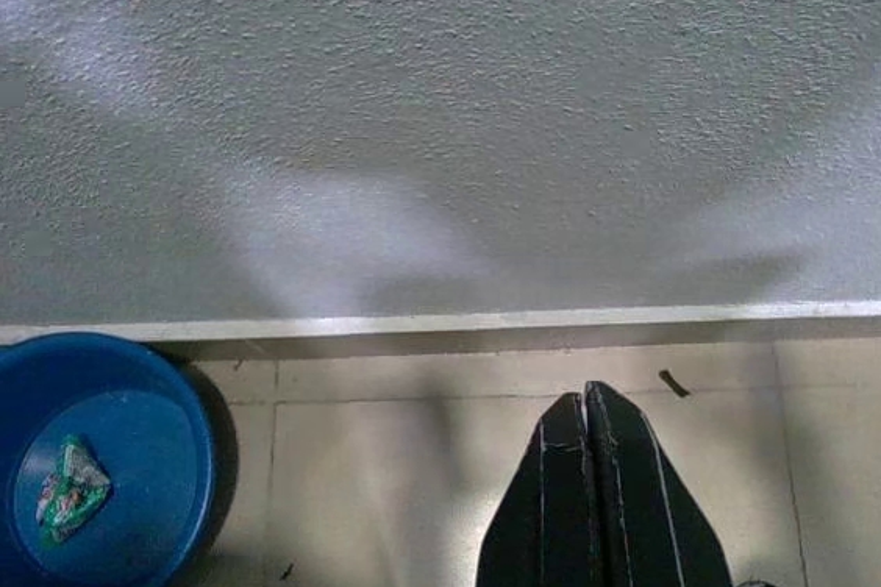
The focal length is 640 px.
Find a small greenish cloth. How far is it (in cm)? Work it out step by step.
Pixel: (74, 494)
Opposite edges: (50, 544), (91, 456)
Apparent size = √((91 − 50)² + (544 − 456)²) = 97 px
Physical size ≈ 10.4 cm
Distance from the camera = focal length × physical size ÷ apparent size = 640 × 10.4 ÷ 97 = 68.6 cm
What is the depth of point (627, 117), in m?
0.318
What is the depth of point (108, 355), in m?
0.640
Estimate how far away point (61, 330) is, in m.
0.646
